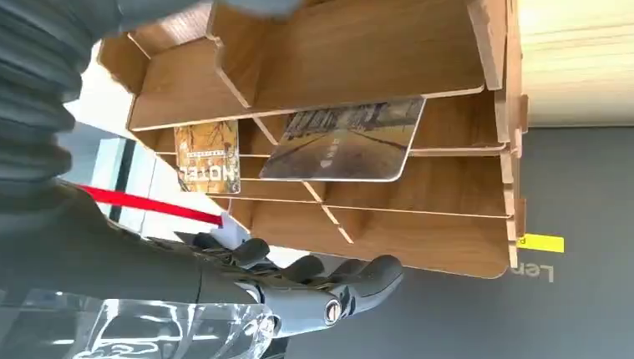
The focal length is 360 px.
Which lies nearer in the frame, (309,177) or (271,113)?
(309,177)

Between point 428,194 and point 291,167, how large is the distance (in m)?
0.091

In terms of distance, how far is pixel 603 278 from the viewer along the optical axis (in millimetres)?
264

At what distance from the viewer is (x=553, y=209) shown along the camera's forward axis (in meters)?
0.296

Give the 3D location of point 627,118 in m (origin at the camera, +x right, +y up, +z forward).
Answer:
(0.250, 0.050, 0.289)

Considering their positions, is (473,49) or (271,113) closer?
(473,49)

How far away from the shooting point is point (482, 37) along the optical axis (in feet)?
0.329

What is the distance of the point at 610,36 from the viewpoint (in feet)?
0.664

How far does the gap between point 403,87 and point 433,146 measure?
32mm

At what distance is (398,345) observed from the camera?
0.978 feet

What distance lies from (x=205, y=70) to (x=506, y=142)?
0.151 meters

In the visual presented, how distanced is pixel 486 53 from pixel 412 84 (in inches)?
1.11

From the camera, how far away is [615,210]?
0.278 meters

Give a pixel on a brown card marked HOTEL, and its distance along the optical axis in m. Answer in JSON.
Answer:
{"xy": [205, 159], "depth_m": 0.212}

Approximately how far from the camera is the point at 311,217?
282 millimetres

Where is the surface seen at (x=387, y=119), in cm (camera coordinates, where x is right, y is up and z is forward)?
(2.4, 2.1, 12.6)

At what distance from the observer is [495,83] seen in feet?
0.364

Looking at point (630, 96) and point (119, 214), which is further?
point (119, 214)

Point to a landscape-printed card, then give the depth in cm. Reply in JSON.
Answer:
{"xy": [343, 139], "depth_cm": 12.9}
